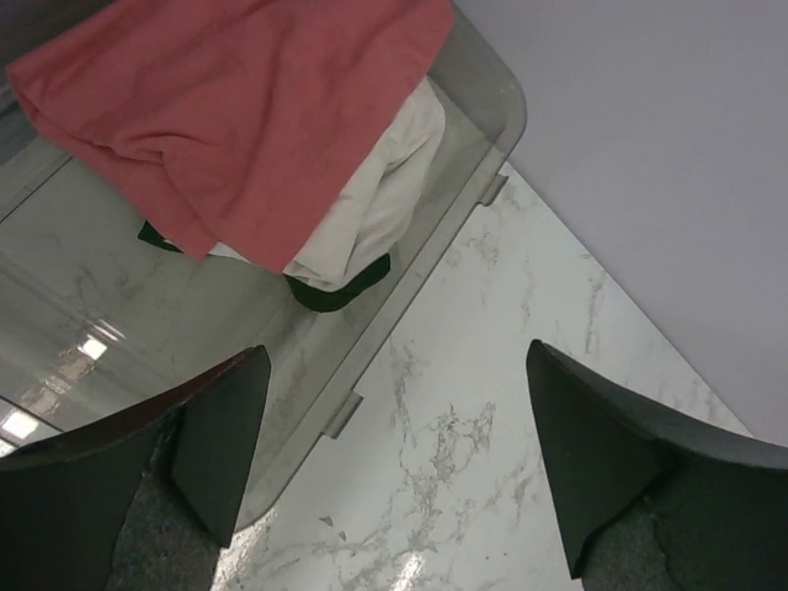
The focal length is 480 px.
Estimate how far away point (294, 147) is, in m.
0.342
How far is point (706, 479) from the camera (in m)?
0.062
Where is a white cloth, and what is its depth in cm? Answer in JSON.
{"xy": [371, 214], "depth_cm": 38.6}
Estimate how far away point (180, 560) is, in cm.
8.9
